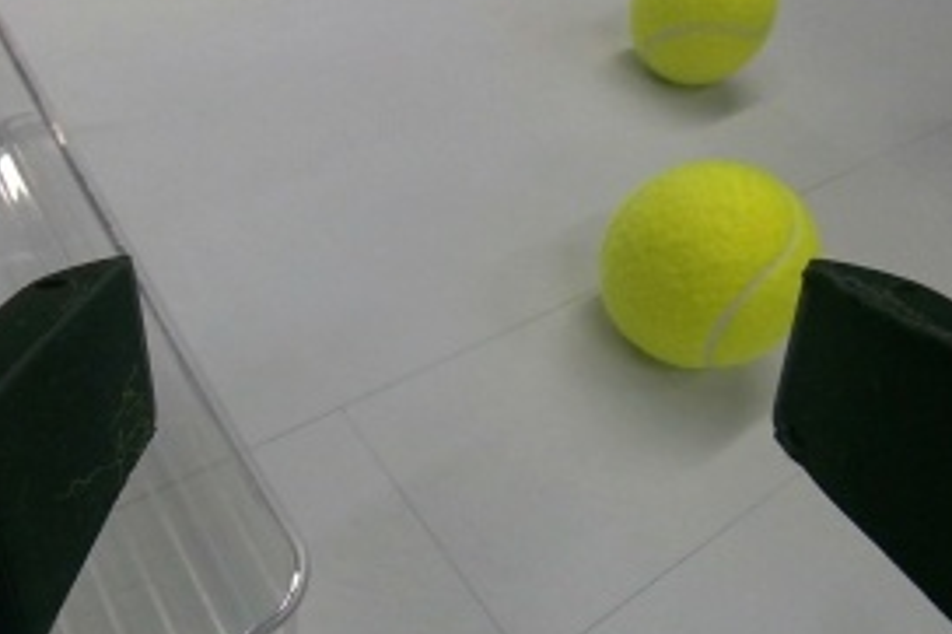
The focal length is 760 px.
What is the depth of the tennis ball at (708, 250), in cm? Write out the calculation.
Actual size: about 6.1 cm
Edges: (668, 358), (741, 165)
Size in pixels = sqrt((741 - 668)^2 + (358 - 165)^2) = 206 px
Distance = focal length * actual size / size in pixels = 760 * 6.1 / 206 = 22.5 cm
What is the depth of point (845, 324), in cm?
8.6
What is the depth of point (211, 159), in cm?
29.6
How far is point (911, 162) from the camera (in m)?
0.364
